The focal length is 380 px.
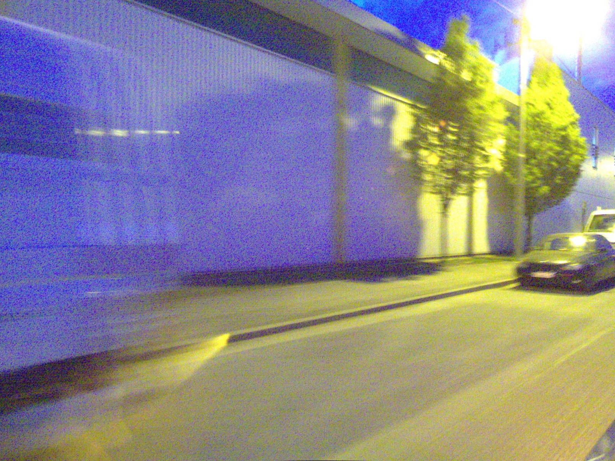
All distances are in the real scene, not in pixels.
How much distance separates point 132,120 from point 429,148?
11647mm

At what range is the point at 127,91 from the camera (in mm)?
2432

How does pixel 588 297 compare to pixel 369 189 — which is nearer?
pixel 588 297

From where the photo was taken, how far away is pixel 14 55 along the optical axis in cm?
208

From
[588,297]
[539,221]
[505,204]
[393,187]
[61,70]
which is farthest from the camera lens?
[539,221]

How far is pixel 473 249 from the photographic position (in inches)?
672

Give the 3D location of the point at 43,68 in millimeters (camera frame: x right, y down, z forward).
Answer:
(-1441, -853, 2141)

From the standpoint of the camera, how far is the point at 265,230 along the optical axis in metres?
10.4

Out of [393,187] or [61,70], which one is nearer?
[61,70]

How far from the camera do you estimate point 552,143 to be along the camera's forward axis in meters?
16.1

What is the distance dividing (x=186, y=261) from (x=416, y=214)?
9.04 m

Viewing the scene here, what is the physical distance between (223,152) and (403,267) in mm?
6695

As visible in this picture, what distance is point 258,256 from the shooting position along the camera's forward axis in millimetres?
10311

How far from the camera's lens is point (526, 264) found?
9.86 meters

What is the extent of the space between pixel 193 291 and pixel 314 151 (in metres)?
5.58

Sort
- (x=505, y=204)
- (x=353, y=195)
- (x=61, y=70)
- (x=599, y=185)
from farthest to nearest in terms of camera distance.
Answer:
(x=599, y=185), (x=505, y=204), (x=353, y=195), (x=61, y=70)

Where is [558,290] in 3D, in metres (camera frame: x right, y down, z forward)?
(6.20, 1.42, 9.19)

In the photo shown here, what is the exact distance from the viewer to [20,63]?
2.08m

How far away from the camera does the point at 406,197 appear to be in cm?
1418

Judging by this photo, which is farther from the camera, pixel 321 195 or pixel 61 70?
pixel 321 195

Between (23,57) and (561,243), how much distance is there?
513 inches

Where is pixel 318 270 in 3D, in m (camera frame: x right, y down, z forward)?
(0.32, 1.11, 11.08)

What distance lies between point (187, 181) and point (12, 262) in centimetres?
737
